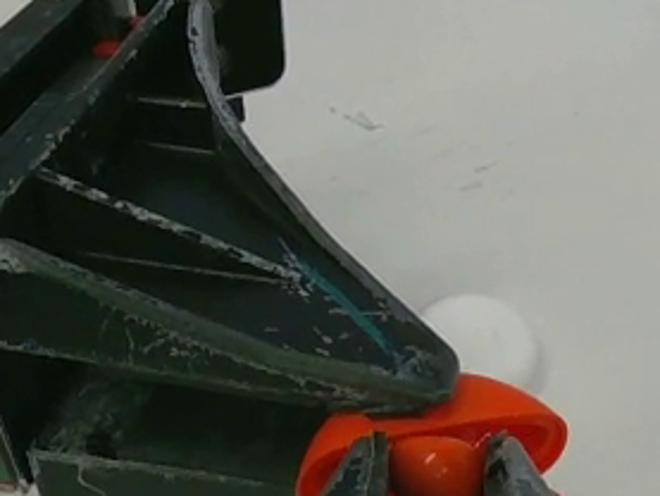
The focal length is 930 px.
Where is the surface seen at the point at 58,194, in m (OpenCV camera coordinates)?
(-0.045, -0.009, 0.166)

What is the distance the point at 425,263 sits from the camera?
399 millimetres

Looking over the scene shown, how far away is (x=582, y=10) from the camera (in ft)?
1.755

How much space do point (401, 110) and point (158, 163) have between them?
0.959ft

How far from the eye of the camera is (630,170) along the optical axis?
440 millimetres

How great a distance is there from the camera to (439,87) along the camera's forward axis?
48.6cm

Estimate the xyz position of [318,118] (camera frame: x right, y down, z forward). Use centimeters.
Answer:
(-0.5, -6.2, 46.7)

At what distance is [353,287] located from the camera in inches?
6.46

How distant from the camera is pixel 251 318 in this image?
159 millimetres

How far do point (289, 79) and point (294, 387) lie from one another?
35.4 cm

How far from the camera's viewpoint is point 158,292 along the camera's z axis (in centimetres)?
16.4

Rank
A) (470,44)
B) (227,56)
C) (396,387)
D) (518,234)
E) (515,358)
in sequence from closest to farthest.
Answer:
(396,387) < (227,56) < (515,358) < (518,234) < (470,44)

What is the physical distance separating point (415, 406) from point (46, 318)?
0.199ft

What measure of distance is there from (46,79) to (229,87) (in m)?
0.079

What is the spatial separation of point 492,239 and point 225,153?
23.8 cm

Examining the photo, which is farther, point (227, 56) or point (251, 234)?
point (227, 56)

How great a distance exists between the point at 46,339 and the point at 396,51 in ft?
1.240

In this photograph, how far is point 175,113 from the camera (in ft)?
0.647

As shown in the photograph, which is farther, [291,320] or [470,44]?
[470,44]

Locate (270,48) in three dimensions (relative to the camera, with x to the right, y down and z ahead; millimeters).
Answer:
(-16, -56, 275)

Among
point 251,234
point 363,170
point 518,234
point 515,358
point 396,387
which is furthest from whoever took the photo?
point 363,170

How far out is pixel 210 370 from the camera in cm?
15.3

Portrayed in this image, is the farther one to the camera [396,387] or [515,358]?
[515,358]
